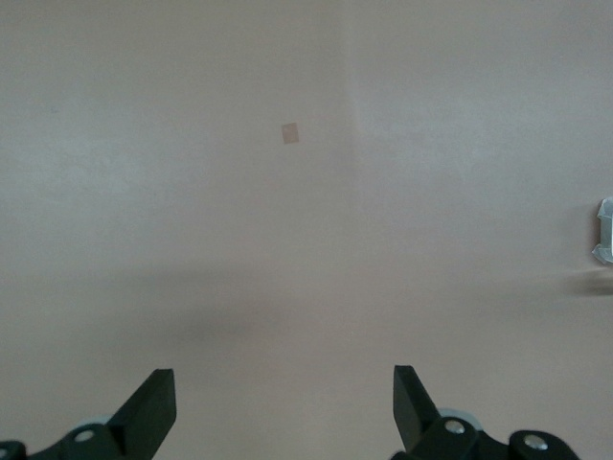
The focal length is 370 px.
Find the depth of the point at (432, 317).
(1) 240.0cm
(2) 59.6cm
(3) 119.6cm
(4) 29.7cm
2
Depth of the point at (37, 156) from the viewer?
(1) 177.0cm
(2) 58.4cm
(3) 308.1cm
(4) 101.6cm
2
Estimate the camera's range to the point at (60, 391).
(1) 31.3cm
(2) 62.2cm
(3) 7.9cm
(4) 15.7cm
2
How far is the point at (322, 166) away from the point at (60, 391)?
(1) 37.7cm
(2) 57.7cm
2
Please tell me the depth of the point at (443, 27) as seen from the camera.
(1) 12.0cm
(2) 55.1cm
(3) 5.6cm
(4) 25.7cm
2
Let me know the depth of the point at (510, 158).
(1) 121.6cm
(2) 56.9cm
2
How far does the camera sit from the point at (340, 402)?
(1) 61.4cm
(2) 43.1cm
1
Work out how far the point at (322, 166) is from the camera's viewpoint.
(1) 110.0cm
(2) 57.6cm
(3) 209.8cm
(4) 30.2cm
2
